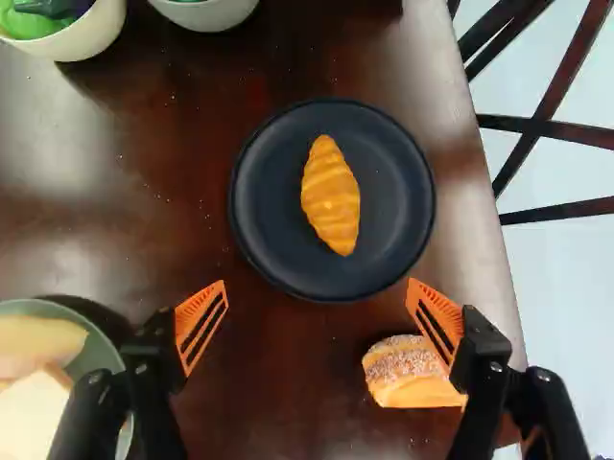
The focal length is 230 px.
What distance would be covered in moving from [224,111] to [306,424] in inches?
16.29

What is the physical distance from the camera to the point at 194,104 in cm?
29.6

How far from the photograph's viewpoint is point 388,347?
266mm

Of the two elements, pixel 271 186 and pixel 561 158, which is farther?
pixel 561 158

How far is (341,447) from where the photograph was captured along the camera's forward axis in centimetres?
28.4

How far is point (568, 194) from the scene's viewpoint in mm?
1069

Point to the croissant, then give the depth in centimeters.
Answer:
(331, 196), 25.1 centimeters

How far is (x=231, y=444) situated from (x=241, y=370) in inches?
3.59

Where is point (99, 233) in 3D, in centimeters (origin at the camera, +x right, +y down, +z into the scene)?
(-27.1, -0.7, 28.1)

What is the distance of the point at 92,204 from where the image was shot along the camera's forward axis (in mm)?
282

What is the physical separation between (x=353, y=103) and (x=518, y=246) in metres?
1.20

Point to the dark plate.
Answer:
[264, 206]

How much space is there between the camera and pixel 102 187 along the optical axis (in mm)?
284

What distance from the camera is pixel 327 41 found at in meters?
0.31

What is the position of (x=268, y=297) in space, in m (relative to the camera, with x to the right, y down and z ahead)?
(-0.060, 0.074, 0.289)

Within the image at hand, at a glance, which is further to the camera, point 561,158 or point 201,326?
point 561,158

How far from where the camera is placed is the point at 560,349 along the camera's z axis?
1.04 meters

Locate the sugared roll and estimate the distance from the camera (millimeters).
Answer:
[408, 369], 238 millimeters

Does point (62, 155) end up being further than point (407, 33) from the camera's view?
No

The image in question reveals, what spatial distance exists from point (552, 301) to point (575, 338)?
0.22 meters
